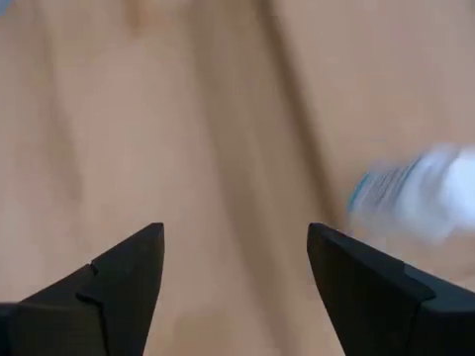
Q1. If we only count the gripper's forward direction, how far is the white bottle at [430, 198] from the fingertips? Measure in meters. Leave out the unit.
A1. 0.065

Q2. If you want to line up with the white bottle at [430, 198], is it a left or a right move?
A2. right

